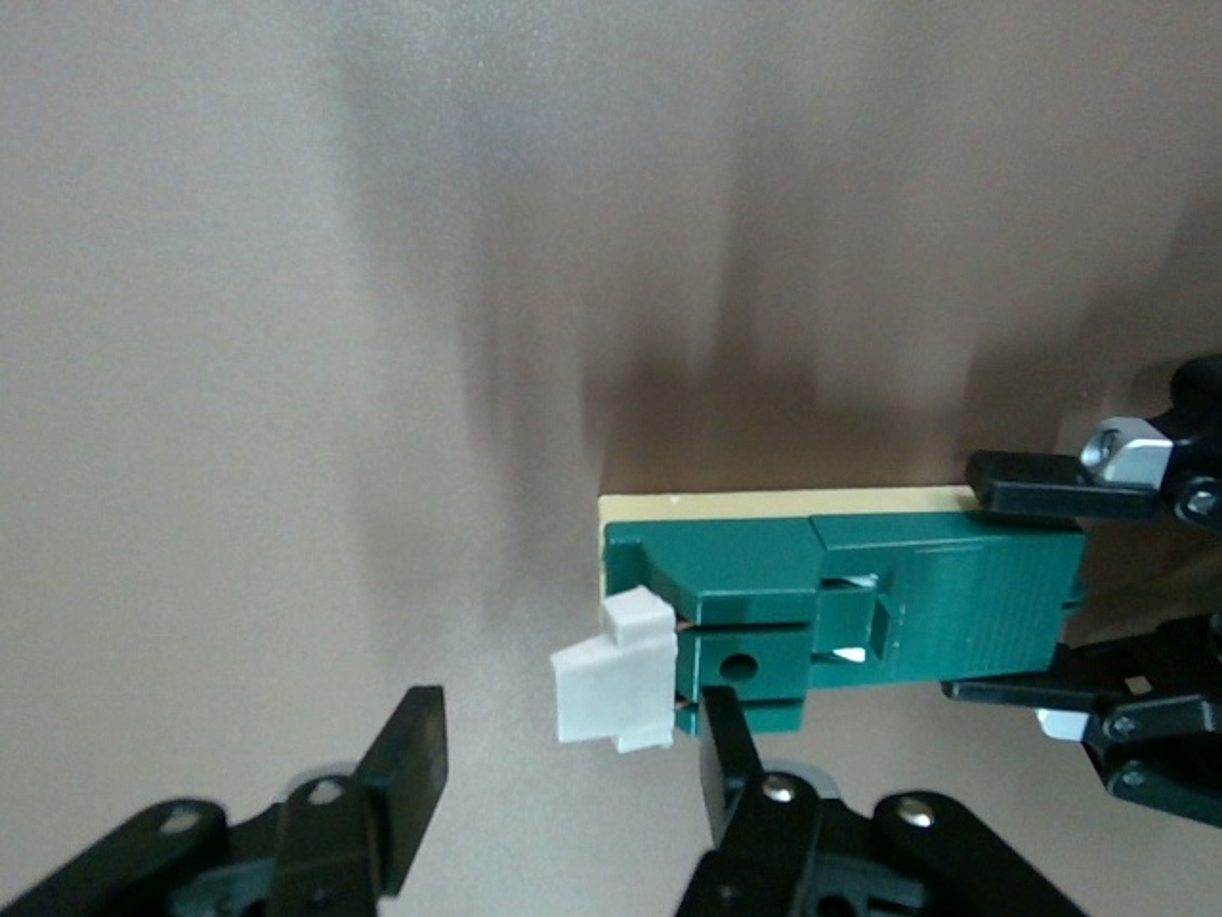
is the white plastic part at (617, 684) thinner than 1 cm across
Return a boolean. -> False
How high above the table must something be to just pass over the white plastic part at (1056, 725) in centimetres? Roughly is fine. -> 3
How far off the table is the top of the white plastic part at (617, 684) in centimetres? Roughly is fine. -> 6
